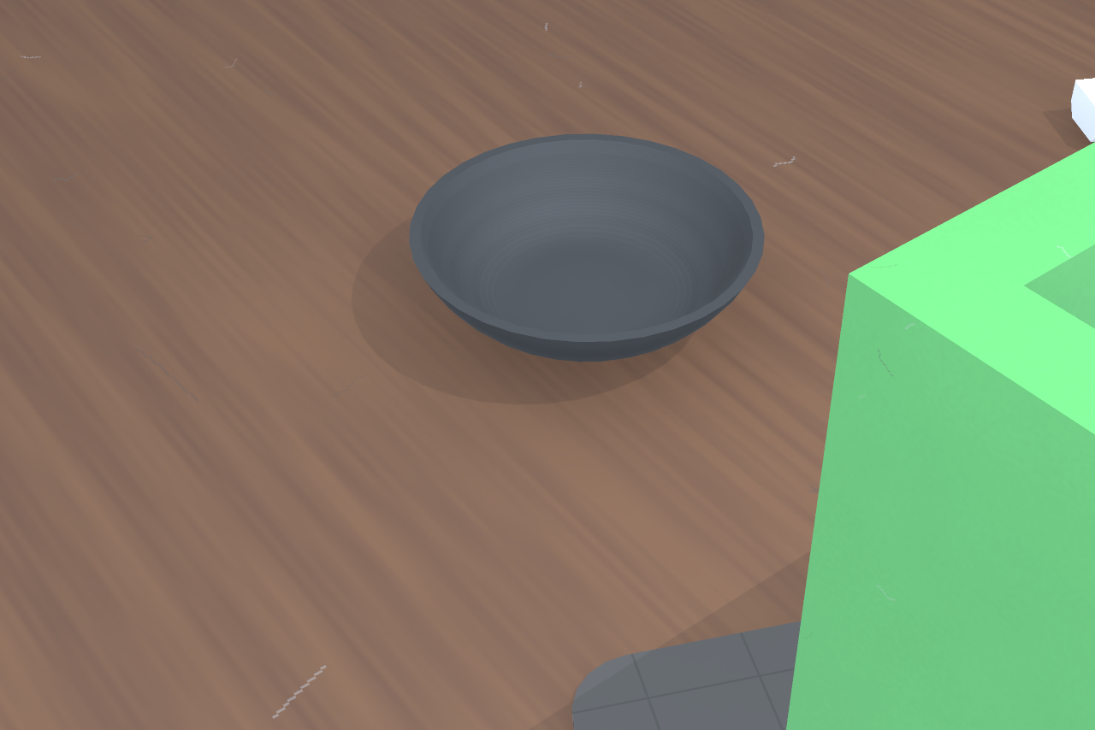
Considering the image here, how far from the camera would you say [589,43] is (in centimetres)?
57.1

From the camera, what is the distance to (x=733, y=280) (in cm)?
43.8

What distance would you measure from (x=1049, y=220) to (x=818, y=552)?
5.2 centimetres

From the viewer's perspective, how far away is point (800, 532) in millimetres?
395

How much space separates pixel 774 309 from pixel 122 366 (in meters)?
0.17

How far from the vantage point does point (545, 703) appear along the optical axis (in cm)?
35.7

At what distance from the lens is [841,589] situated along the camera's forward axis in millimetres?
216

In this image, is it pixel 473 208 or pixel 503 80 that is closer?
pixel 473 208

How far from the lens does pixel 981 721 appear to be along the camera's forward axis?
0.20m

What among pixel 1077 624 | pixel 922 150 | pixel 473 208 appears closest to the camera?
pixel 1077 624

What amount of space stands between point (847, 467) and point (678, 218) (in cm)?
27.3

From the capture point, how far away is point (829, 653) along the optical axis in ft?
0.74

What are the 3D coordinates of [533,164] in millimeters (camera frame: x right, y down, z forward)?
(-4, -57, 479)

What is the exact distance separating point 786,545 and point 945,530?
0.20m

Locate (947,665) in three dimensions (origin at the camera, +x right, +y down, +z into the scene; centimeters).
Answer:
(4.9, 3.7, 20.5)

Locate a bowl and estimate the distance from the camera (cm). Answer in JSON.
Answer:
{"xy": [586, 244], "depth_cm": 47.6}

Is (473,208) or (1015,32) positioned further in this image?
(1015,32)

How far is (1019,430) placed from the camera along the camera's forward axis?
0.18m
